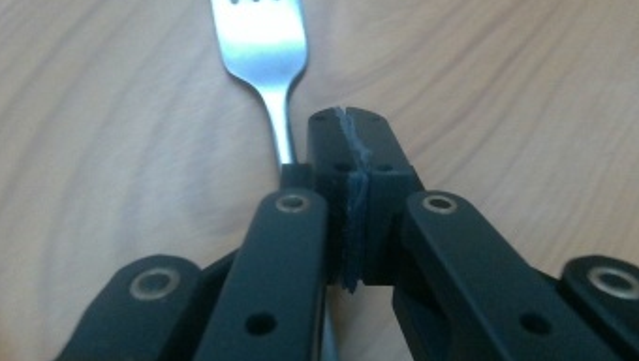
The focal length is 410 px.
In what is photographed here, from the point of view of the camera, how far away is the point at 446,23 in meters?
0.121

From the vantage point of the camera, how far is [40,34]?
10.3 centimetres

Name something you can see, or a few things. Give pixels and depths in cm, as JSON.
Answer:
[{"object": "metal fork", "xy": [258, 21], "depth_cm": 11.0}]

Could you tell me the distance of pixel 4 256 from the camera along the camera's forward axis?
97 mm

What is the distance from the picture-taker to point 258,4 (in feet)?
0.363

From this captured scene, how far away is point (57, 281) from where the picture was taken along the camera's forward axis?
3.87 inches

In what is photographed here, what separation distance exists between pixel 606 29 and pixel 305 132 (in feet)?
0.339

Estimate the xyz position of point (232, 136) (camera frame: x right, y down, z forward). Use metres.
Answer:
(-0.023, -0.012, 0.108)

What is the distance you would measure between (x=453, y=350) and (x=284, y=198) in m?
0.040

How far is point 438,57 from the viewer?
12.0 centimetres

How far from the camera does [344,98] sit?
4.49 inches

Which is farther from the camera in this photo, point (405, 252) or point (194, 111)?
point (194, 111)

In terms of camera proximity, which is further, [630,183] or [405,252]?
[630,183]

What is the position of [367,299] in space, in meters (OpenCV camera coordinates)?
(0.013, 0.032, 0.110)

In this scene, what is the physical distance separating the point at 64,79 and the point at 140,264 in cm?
6.4

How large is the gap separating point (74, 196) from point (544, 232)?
0.130 meters

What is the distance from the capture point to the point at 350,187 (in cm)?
8.3

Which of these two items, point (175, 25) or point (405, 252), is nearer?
point (405, 252)
